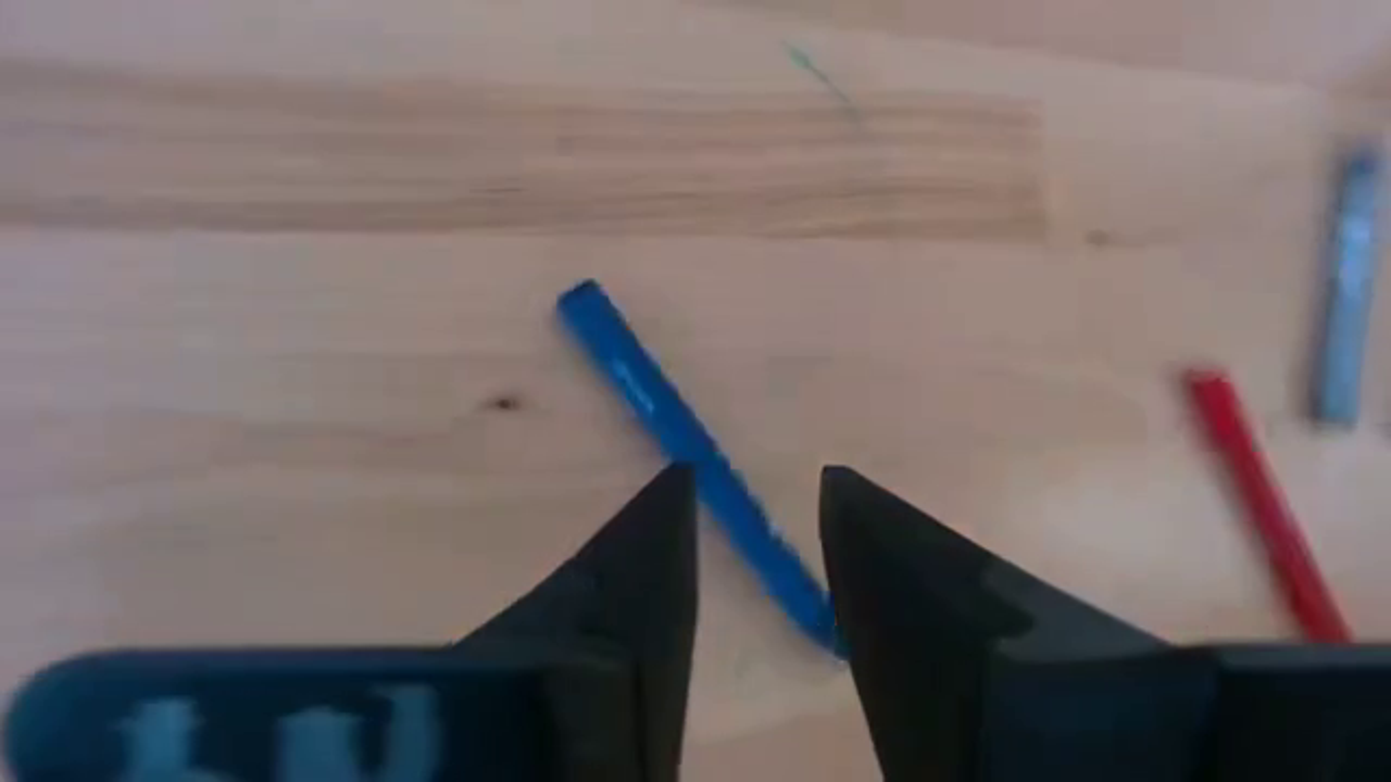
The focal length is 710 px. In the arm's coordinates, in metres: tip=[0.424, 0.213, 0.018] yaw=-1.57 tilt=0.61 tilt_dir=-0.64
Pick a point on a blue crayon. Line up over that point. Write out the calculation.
Blue crayon: at (692, 444)
Going straight down, the gripper lands at: (715, 507)
Offset right in the image ≈ -0.004 m
Offset up in the image ≈ 0.011 m
Image right, in the arm's axes = (cos(yaw), sin(yaw)) = (cos(-1.57), sin(-1.57)) = (0.001, -1.000)
Image up, in the arm's axes = (-sin(yaw), cos(yaw)) = (1.000, 0.001)
Move = offset right × image right + offset up × image up = -0.004 × (0.001, -1.000) + 0.011 × (1.000, 0.001) = (0.011, 0.004) m
Target = tip + move = (0.424, 0.213) + (0.011, 0.004) = (0.435, 0.217) m
Distance to move = √(0.011² + 0.004²) = 0.012 m
Already lined up (within 0.02 m)? 0.012 < 0.02, so yes
